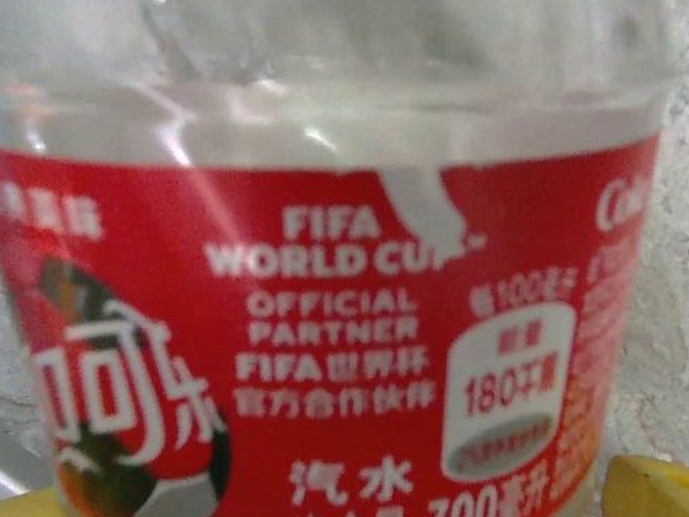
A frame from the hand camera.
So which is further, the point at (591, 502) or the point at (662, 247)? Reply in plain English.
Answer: The point at (591, 502), by depth.
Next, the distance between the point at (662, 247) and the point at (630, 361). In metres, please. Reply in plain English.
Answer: It's about 0.022 meters.
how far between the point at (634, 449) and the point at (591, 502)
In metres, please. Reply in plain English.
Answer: They're about 0.016 meters apart.
